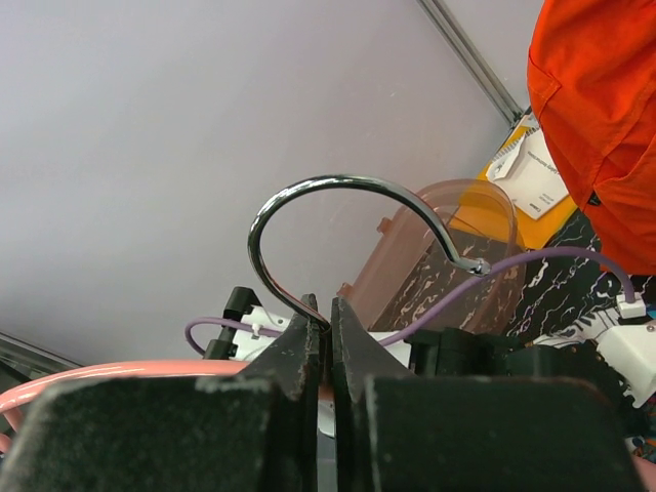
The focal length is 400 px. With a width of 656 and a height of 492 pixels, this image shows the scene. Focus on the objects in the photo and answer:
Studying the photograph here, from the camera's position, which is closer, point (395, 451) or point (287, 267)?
point (395, 451)

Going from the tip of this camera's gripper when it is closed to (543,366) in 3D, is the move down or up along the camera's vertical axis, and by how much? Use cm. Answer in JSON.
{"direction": "down", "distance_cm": 7.0}

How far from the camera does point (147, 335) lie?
79.3 cm

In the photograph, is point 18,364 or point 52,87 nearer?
point 52,87

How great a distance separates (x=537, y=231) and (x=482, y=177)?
0.197 m

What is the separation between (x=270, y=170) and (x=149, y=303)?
13.90 inches

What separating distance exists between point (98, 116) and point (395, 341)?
618 mm

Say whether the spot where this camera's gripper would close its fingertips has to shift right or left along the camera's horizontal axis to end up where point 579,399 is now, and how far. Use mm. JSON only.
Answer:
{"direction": "right", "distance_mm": 22}

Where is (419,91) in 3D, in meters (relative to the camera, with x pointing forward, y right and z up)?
(0.899, 0.197, 0.357)

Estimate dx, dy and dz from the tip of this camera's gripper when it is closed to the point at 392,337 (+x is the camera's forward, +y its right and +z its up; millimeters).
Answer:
(241, 60, -65)

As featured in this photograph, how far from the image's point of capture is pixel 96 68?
0.651 metres

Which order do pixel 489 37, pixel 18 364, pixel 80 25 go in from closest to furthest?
pixel 80 25, pixel 18 364, pixel 489 37

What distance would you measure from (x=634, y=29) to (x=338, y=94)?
592 mm

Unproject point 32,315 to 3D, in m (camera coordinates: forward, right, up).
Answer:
(0.703, -0.531, -0.115)

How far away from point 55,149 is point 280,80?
0.408 metres

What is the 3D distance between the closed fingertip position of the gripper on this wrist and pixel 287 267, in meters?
0.734

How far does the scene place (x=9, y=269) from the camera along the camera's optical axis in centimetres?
67.1

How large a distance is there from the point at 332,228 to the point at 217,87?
1.199ft

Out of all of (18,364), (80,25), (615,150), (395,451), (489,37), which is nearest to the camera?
(395,451)

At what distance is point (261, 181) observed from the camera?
0.807 meters

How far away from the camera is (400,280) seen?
0.927 meters

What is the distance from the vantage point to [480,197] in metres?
0.791

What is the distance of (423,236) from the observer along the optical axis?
929 mm

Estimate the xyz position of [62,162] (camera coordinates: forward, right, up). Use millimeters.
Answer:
(664, -452, 147)

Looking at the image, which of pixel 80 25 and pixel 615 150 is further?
pixel 80 25

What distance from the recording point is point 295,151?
82.0 cm

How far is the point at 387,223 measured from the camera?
35.71 inches
